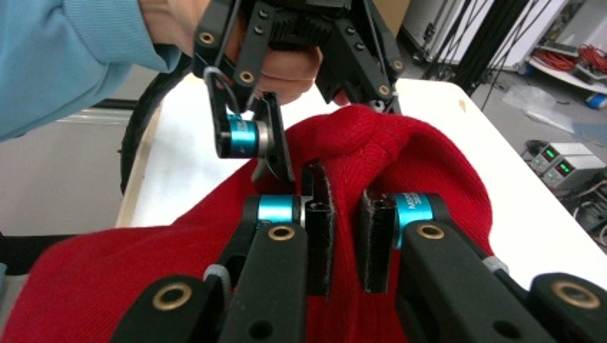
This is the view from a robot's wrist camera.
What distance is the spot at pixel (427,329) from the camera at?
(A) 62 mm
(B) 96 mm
(A)

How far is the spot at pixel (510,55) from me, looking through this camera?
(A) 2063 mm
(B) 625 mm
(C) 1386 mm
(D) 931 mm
(A)

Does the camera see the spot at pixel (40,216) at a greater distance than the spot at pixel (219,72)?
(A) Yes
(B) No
(A)

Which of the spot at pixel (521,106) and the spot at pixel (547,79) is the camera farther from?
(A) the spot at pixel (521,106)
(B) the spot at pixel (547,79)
(B)

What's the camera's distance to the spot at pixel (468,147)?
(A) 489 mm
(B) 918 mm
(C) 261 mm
(A)

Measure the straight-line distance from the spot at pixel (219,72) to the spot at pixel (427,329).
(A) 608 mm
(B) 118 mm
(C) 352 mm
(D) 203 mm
(B)

